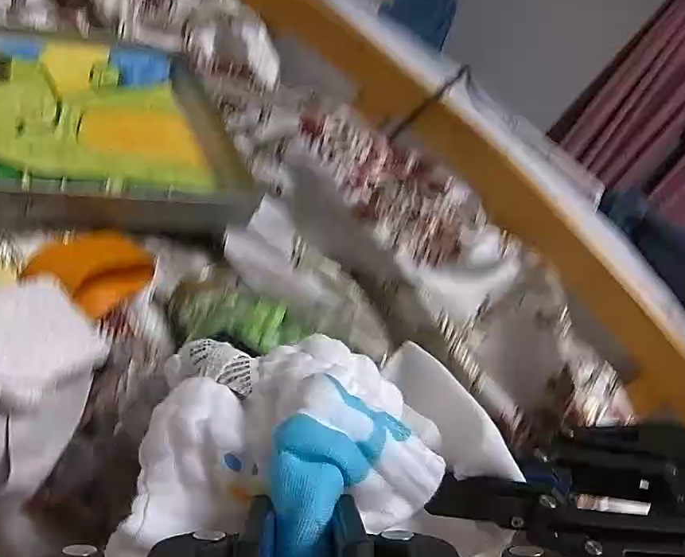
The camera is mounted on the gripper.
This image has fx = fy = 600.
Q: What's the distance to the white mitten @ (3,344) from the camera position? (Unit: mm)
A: around 218 millimeters
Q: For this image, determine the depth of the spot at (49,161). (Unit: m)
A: around 0.421 meters
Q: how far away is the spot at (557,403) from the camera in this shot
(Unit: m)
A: around 0.487 meters
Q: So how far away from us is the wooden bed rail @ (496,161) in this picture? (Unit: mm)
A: around 639 millimeters
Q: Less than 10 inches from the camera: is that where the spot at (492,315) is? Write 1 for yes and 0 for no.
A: 0
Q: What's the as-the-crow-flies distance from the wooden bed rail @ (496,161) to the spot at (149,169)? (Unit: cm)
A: around 36.9 centimeters
